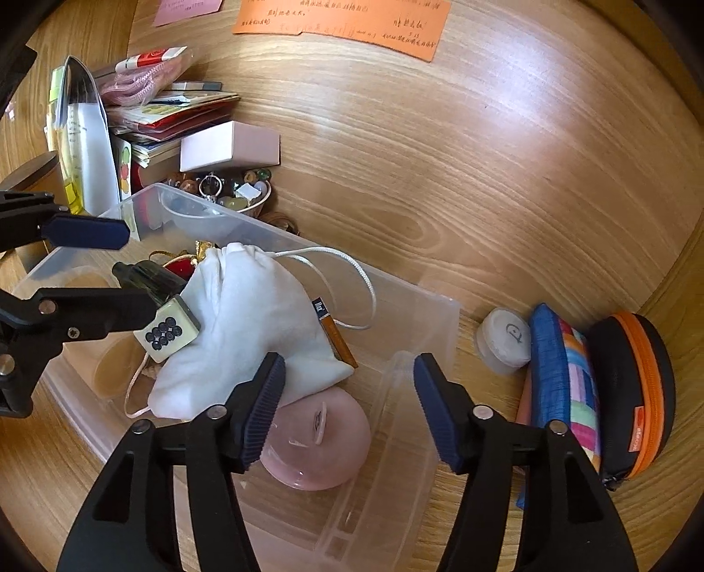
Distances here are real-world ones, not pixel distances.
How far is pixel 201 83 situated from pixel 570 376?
16.85 inches

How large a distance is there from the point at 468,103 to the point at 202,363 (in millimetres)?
251

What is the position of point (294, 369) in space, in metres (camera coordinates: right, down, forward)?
(-0.025, 0.036, 0.124)

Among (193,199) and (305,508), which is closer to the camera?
(305,508)

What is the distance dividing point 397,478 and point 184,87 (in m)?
0.375

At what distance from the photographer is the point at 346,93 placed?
19.0 cm

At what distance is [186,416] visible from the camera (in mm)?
98

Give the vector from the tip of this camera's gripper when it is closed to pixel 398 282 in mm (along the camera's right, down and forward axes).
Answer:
(29, -43, 31)

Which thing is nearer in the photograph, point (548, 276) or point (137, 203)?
point (137, 203)

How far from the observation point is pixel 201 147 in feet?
0.613

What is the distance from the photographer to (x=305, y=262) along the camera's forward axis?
0.561 ft

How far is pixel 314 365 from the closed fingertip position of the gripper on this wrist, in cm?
1.7

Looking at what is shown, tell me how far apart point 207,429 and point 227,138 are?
0.205m

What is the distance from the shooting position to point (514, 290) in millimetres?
237

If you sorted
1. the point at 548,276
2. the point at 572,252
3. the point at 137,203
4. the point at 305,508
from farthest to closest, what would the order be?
the point at 548,276, the point at 572,252, the point at 137,203, the point at 305,508

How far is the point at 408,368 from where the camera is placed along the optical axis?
0.190 metres

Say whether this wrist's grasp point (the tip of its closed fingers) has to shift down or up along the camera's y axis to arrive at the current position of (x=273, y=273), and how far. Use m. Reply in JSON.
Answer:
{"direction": "up", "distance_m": 0.046}

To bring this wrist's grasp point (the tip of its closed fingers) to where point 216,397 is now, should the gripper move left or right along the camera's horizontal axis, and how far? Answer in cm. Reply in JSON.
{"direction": "left", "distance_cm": 5.6}

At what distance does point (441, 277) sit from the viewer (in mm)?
263

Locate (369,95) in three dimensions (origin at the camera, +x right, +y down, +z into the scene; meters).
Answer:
(0.018, -0.166, 0.185)

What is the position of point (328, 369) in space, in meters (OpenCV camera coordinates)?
(-0.010, 0.038, 0.131)

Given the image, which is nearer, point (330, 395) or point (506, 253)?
point (330, 395)

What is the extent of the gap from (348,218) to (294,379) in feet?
0.599

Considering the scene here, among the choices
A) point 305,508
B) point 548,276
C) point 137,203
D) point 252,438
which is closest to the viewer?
point 252,438

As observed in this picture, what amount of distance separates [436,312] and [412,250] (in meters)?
0.112

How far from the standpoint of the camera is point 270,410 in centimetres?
9.0

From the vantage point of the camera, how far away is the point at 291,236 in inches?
6.53
